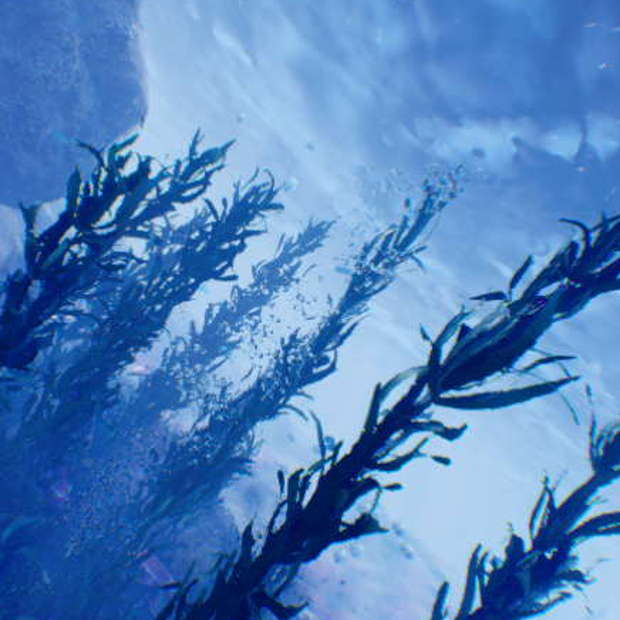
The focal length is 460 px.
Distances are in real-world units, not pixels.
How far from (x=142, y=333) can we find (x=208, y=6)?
51.2 feet

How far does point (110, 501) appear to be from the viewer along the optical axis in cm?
856

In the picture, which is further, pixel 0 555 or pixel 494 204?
pixel 494 204

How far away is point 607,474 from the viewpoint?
14.2ft

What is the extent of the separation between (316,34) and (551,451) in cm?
2831

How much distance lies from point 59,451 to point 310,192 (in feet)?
65.7

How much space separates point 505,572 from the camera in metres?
4.37

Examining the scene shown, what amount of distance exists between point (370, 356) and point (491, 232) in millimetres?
39273

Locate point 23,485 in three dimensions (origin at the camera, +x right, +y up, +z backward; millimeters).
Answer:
(-4461, -2720, -6662)

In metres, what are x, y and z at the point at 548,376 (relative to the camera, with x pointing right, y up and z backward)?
(10.28, -2.87, -21.35)

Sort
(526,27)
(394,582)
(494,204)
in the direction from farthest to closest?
(394,582) > (494,204) > (526,27)

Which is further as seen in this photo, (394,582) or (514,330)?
(394,582)

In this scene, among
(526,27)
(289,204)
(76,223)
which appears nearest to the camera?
(76,223)

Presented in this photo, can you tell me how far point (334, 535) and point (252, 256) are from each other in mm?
58739

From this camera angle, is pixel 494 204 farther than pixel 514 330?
Yes

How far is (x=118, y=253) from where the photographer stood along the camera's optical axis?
6297 millimetres

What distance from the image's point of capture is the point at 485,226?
602 inches

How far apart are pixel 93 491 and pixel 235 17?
1575cm

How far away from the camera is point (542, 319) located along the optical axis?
133 inches

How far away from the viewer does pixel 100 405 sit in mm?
6650

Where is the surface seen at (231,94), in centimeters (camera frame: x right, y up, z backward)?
(-393, 1046, -2153)

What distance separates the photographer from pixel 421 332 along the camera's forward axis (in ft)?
11.2

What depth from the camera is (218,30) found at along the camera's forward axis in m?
17.3
